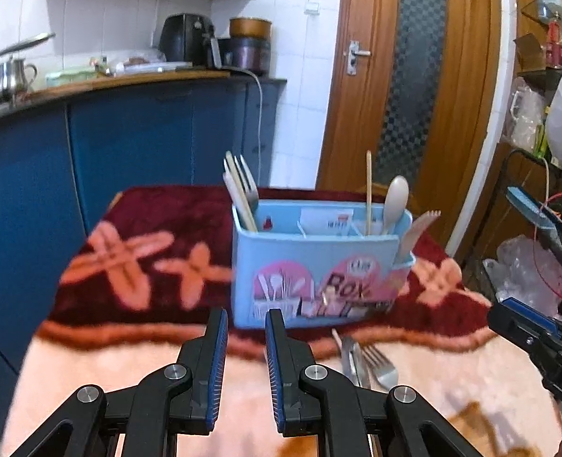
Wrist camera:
Q1. Work out how far the light blue utensil box at (316, 268) is from the camera's viewpoint.
a) 9.5 inches
b) 6.8 inches
c) 13.5 inches
A1. a

Q2. What's the depth to the wooden door at (414, 76)?
a) 46.4 inches
b) 91.2 inches
A2. a

Q3. Where along the depth axis is pixel (426, 75), counting from the camera?
a) 24.6 inches
b) 45.6 inches
A3. b

